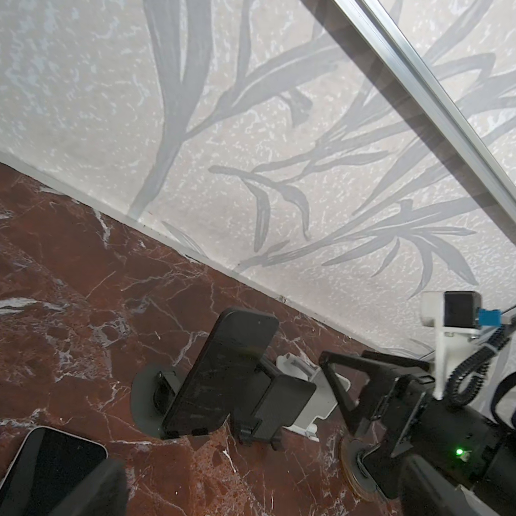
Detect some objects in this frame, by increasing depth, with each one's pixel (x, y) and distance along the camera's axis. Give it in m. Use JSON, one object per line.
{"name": "black smartphone", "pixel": [228, 361], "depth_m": 0.336}
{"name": "black phone stand", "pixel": [154, 388], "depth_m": 0.402}
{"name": "black phone stand", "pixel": [273, 400], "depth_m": 0.416}

